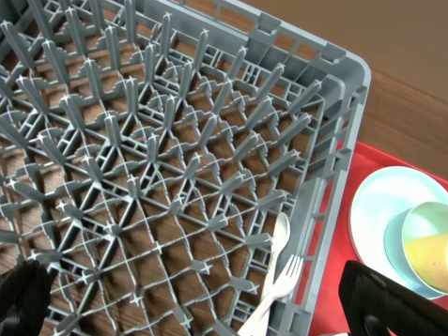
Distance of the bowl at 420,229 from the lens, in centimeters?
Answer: Estimated at 42.7 centimeters.
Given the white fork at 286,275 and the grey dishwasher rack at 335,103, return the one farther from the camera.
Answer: Probably the grey dishwasher rack.
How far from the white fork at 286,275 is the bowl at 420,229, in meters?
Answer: roughly 0.212 meters
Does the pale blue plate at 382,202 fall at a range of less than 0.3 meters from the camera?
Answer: no
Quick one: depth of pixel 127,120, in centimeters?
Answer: I'd estimate 40.8 centimeters.
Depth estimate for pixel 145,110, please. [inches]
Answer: Roughly 16.6 inches.
